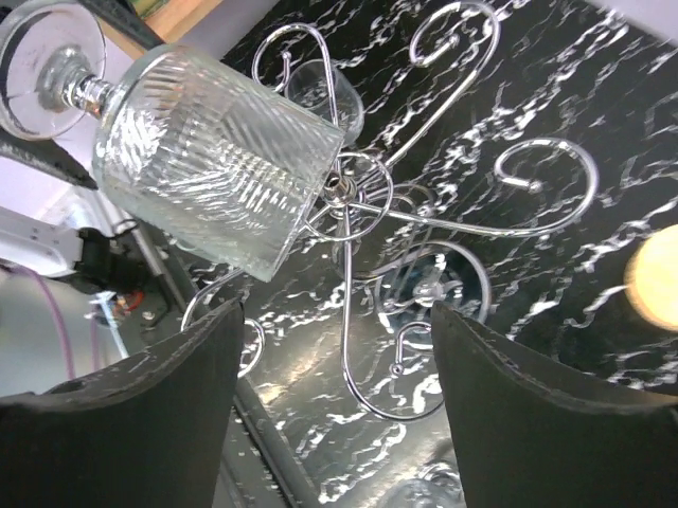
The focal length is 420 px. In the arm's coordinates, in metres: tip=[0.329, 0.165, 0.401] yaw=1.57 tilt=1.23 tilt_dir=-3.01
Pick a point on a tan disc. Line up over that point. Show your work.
Tan disc: pixel (653, 267)
Going straight down, the gripper lands at: (452, 376)
Offset right in the image: about 0.214 m
Offset up in the image: about 0.098 m
Image right, in the arm's axes = (cos(yaw), sin(yaw)) = (cos(1.57), sin(1.57)) = (0.001, 1.000)
Image up, in the arm's axes = (-sin(yaw), cos(yaw)) = (-1.000, 0.001)
Move = offset right * image right + offset up * image up = 0.214 * (0.001, 1.000) + 0.098 * (-1.000, 0.001) = (-0.098, 0.214) m
Goal = tip + move = (0.329, 0.165) + (-0.098, 0.214) = (0.231, 0.379) m
Distance to move = sqrt((-0.098)^2 + 0.214^2) = 0.235 m
Lined up already (within 0.02 m)? 0.235 >= 0.02, so no
